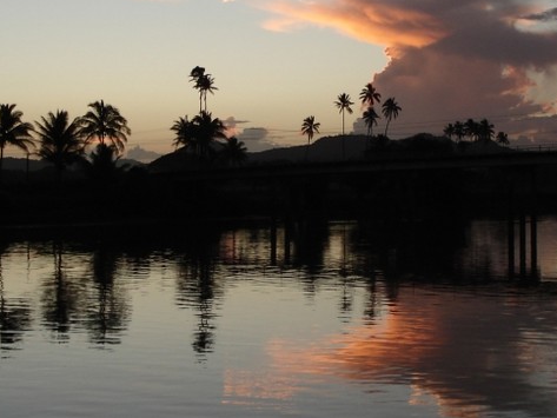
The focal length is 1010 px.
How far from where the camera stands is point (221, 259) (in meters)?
75.6

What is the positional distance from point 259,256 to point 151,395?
2106 inches

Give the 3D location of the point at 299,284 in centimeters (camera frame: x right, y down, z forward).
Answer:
(122, 424, 5728)

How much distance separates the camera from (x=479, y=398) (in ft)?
84.8

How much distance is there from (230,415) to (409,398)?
4.76m

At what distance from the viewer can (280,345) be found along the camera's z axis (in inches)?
1407

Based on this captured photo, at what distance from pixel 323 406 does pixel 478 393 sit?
4262 mm

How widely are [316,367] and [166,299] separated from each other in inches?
762

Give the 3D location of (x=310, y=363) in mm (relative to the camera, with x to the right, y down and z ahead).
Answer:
(1013, 4821, 31888)

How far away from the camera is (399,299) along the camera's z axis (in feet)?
160

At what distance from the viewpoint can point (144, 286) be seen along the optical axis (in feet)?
181

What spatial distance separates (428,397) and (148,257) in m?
51.2

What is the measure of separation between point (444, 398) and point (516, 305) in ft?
70.1

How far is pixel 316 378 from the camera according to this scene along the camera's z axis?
29.2 meters

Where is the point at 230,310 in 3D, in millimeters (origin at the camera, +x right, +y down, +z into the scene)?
(-2111, 4488, 45435)

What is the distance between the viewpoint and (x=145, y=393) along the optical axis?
27.2 m

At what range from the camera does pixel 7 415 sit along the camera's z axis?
24.9m

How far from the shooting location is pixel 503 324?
39975mm
